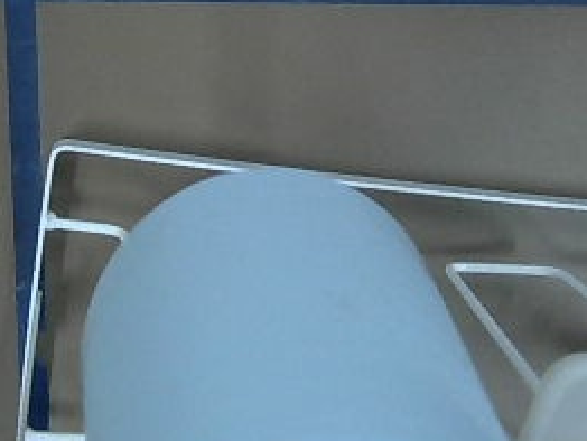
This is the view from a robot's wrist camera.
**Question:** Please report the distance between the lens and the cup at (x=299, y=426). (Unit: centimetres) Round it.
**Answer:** 13 centimetres

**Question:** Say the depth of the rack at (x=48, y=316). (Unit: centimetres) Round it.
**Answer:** 36 centimetres

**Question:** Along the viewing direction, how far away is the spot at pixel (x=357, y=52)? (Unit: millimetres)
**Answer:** 363 millimetres

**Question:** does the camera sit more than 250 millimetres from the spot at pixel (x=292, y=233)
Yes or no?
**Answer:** No

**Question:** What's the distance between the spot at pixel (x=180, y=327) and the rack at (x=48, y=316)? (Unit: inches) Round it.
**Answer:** 9 inches

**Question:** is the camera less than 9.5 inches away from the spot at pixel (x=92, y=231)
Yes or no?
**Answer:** No

